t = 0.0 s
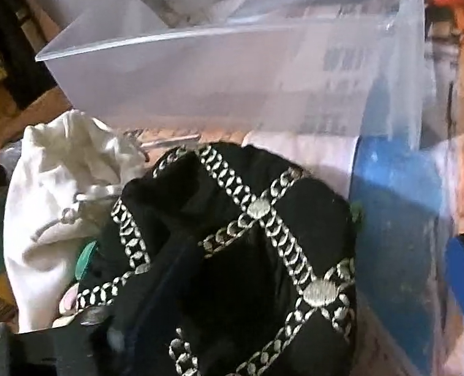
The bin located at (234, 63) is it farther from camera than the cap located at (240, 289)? Yes
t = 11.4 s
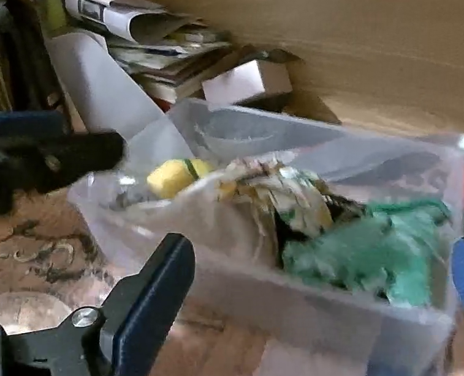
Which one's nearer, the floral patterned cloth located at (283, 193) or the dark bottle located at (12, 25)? floral patterned cloth
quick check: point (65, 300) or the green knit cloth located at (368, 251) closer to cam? green knit cloth located at (368, 251)
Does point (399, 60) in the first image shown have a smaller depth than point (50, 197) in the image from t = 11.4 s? Yes
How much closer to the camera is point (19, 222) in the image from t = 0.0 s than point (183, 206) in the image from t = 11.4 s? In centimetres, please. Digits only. 6
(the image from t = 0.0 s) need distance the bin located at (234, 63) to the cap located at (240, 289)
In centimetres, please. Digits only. 12
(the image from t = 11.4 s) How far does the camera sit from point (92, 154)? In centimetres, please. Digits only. 15
